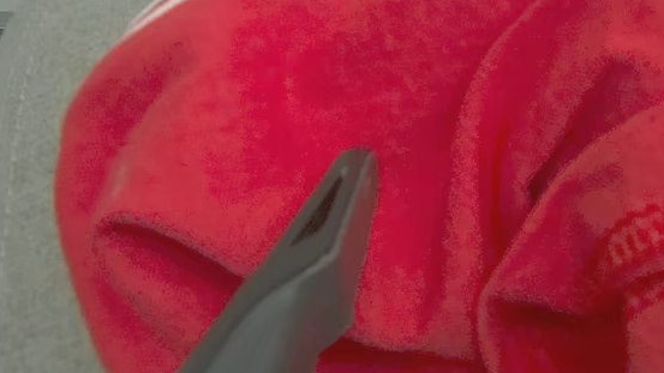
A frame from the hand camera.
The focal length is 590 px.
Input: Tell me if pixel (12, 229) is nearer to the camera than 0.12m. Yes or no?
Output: no
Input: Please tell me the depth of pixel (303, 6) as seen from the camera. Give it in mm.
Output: about 115mm
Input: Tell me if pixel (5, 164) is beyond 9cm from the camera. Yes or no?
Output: yes
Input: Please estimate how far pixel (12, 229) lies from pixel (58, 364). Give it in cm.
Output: about 5.1cm
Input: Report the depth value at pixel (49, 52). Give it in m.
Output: about 0.240m
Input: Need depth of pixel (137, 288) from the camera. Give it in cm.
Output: about 11.1cm
